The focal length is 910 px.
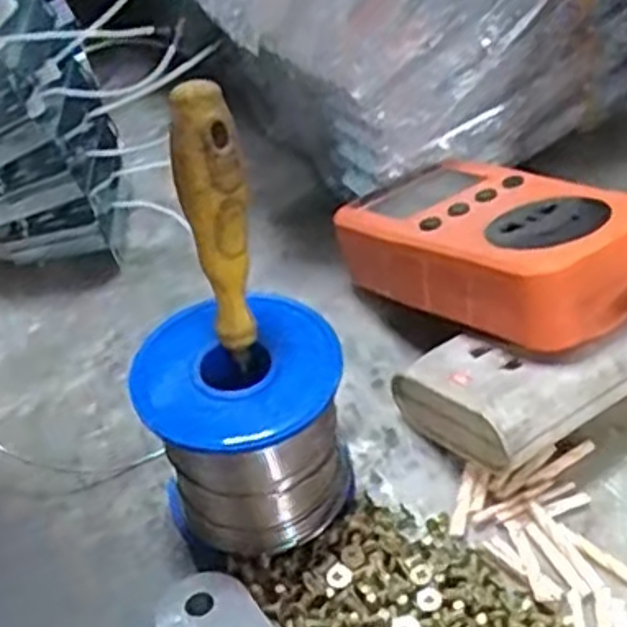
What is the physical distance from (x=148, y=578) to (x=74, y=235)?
6.73 inches

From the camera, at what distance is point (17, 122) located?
1.226 feet

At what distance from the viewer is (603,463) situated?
1.046 feet

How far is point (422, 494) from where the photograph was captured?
315 millimetres

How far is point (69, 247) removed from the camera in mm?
412

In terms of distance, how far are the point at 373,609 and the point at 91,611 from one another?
0.093 metres

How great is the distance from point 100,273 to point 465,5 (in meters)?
0.193

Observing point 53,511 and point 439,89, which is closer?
point 53,511

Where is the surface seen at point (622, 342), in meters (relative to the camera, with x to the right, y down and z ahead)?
(0.105, 0.010, 0.308)

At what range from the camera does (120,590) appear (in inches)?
11.76

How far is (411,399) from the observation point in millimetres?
328

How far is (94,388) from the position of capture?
36.8cm

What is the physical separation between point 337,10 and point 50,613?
243 millimetres

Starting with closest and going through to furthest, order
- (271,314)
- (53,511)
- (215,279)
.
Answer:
(215,279) < (271,314) < (53,511)

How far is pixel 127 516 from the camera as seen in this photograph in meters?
0.321

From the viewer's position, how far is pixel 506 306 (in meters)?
0.302

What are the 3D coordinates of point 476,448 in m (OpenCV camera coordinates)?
(0.054, 0.045, 0.302)

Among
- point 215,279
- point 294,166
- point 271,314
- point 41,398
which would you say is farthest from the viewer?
point 294,166

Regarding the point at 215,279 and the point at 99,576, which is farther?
the point at 99,576

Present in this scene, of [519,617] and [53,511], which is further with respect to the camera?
[53,511]

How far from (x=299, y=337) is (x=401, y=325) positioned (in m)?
0.096

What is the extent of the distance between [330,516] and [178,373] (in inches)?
2.83

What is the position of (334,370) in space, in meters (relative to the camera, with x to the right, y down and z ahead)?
(0.006, 0.017, 0.279)
